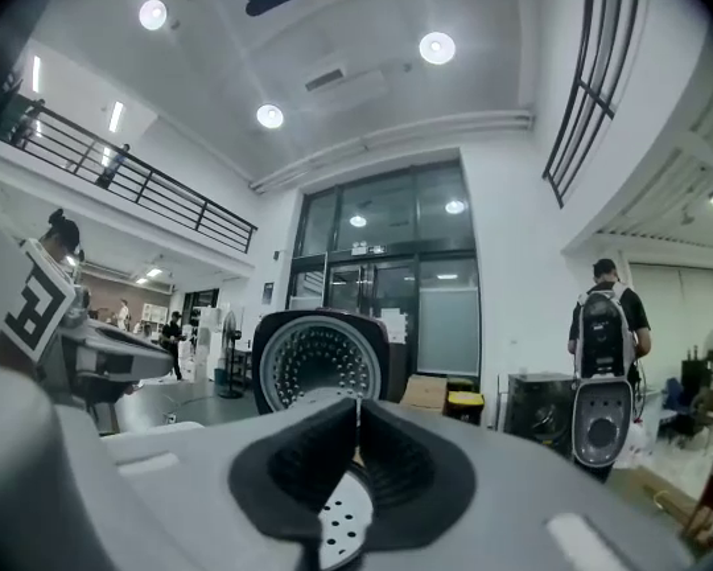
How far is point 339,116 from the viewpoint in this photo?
10.163ft

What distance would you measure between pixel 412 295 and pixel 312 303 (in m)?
1.893

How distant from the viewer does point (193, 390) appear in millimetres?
2589

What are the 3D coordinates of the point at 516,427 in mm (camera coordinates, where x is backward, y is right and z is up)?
(-1259, 1483, -1280)

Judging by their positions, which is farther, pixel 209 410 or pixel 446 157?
pixel 446 157

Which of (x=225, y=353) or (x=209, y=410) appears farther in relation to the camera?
(x=225, y=353)

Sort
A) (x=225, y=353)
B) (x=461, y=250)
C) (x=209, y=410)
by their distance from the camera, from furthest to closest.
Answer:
(x=225, y=353) > (x=461, y=250) > (x=209, y=410)

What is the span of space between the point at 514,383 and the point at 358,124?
458.8 centimetres

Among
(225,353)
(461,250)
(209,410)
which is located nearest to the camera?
(209,410)

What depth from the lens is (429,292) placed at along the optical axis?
2.885 meters

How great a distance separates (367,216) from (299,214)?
1677 mm

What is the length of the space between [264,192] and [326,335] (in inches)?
220.33

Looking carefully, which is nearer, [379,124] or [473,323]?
[473,323]

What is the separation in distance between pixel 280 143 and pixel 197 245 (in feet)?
8.697

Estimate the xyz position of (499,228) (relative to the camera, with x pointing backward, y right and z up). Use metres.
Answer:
(-2.389, 1.983, 0.832)

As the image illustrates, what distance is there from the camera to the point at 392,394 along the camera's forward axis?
267.1 centimetres

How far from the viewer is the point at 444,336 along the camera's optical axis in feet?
8.624

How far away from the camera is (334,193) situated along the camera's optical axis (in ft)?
14.264

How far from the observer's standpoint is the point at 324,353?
34.8 cm

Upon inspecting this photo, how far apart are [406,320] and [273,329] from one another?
274.5 centimetres

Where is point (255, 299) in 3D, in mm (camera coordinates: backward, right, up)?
(-3980, -2150, -273)

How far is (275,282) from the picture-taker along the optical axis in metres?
3.853

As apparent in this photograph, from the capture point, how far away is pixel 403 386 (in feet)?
8.668
